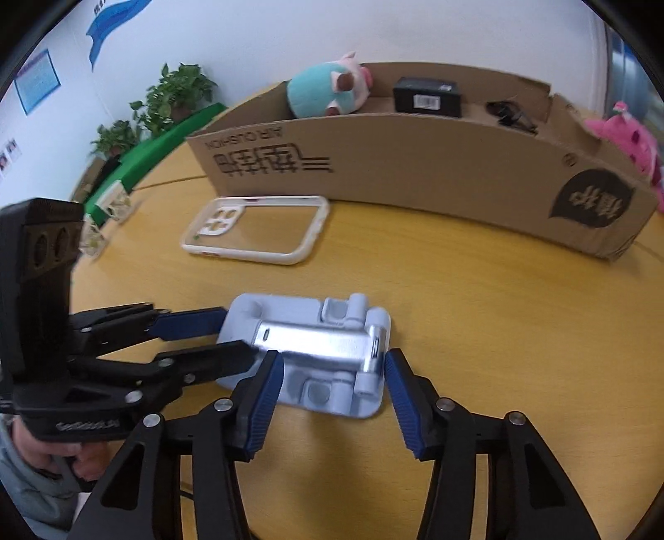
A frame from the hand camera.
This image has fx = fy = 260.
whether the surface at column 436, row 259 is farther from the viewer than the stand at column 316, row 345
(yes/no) Yes
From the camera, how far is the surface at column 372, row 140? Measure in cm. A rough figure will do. That's 15 centimetres.
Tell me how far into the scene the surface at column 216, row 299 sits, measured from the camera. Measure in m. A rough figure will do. The surface at column 216, row 299 sits about 0.19 metres away.
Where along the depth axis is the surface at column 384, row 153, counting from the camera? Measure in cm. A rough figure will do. About 15 centimetres.
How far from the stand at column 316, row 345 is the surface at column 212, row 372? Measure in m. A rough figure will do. I get 0.05 metres.
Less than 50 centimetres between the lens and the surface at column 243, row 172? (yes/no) Yes
